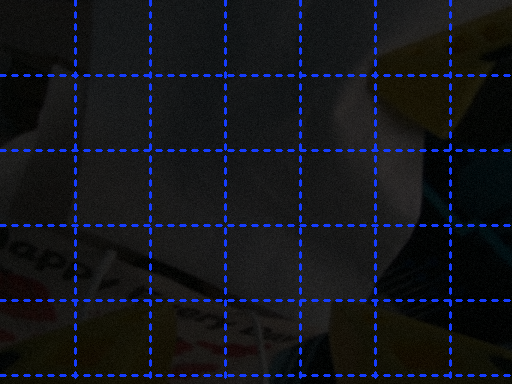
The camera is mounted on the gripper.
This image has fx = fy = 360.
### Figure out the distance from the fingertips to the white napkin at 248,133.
104 millimetres

